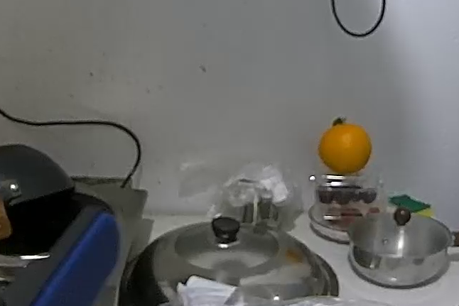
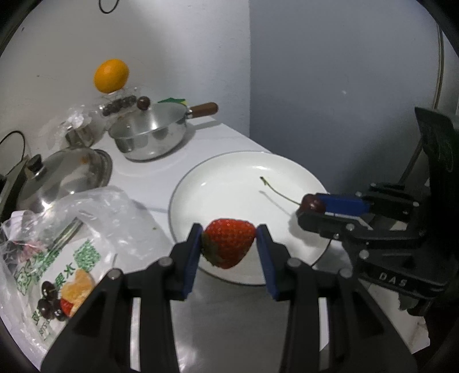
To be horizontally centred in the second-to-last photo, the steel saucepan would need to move left.
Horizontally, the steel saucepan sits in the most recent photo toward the left.
